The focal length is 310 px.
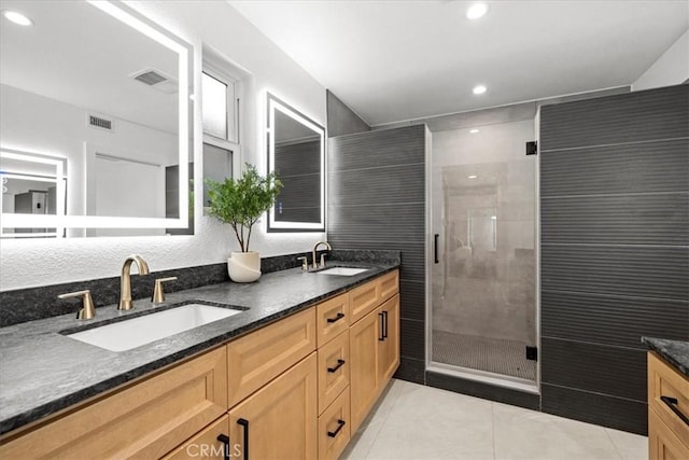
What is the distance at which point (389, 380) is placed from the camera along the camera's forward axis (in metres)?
2.25

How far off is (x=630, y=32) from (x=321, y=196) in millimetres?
2356

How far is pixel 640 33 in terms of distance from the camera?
2.02 m

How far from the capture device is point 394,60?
236 cm

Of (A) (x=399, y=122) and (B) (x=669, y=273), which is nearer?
(B) (x=669, y=273)

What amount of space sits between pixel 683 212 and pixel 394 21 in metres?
1.96

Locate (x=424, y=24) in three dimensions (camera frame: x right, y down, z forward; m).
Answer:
(0.50, -1.27, 1.94)

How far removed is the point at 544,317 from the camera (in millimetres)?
2037

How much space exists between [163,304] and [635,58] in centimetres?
342

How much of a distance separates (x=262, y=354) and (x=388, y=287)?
133 cm

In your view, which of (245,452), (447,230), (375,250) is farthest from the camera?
(447,230)

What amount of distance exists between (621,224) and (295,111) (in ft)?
7.31

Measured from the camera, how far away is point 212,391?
2.67 feet

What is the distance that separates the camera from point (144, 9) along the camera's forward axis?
1.33 m

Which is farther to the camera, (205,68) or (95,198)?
(205,68)

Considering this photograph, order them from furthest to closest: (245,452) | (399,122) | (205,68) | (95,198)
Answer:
(399,122), (205,68), (95,198), (245,452)

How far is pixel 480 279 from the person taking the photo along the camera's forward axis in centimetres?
301

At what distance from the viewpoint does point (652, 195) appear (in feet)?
5.81

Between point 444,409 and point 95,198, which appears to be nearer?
point 95,198

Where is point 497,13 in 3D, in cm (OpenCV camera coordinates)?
(90, -127, 184)

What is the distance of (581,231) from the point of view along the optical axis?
1931 millimetres

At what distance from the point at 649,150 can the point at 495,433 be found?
6.03 ft

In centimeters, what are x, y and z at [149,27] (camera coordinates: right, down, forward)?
(-84, -87, 134)
